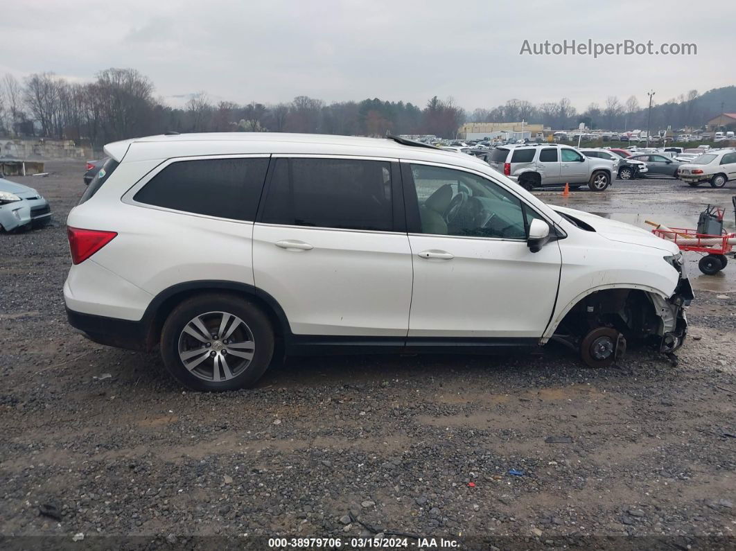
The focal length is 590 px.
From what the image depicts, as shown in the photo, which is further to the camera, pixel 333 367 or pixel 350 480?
pixel 333 367

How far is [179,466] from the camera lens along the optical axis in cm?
352

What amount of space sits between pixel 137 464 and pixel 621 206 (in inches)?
734

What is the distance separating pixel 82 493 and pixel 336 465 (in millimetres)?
1427

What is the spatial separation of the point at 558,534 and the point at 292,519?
4.49 feet

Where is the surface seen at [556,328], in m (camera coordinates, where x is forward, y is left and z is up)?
(4.89, -1.57, -0.45)

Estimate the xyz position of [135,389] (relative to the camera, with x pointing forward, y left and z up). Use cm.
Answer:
(454, 181, -88)

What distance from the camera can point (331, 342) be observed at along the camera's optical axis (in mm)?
4500

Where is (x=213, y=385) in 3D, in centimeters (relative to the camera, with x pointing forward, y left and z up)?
(443, 117, -83)

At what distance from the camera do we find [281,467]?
11.6 ft

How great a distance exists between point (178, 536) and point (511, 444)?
210cm

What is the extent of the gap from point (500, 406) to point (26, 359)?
4.04m

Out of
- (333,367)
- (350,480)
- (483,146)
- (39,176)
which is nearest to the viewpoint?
(350,480)

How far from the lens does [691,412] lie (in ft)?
14.2

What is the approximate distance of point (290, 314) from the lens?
438cm

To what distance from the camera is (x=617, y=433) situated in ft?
13.1

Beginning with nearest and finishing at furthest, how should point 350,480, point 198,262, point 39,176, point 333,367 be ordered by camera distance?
point 350,480 < point 198,262 < point 333,367 < point 39,176

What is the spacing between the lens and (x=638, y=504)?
324 centimetres

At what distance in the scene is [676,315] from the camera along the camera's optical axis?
505 centimetres

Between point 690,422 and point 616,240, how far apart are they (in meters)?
1.56

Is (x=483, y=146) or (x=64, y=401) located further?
(x=483, y=146)

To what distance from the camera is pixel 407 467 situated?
3545 mm
